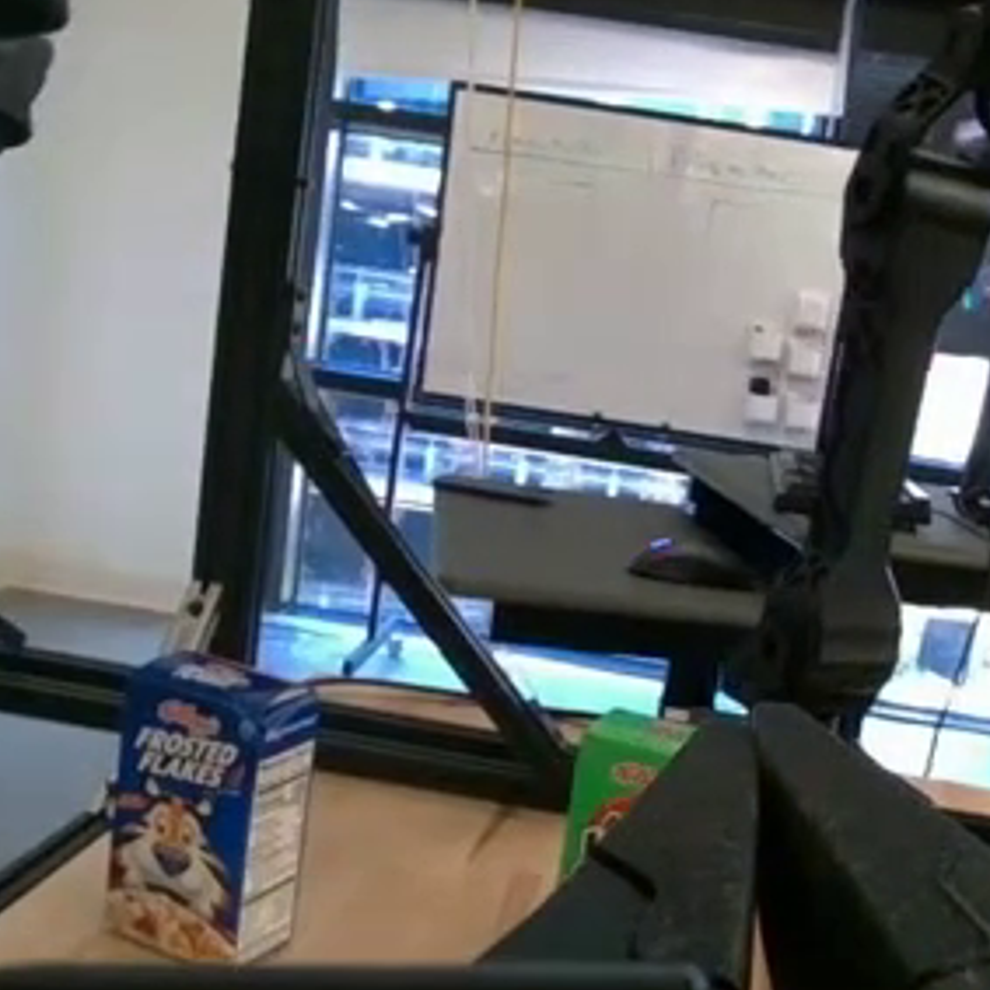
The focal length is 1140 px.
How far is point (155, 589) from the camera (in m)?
3.52
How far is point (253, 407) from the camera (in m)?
0.68
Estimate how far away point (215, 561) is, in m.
0.70
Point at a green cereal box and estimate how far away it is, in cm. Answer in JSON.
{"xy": [634, 743], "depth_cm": 50.9}
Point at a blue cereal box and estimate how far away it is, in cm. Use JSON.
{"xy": [222, 725], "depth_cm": 47.5}
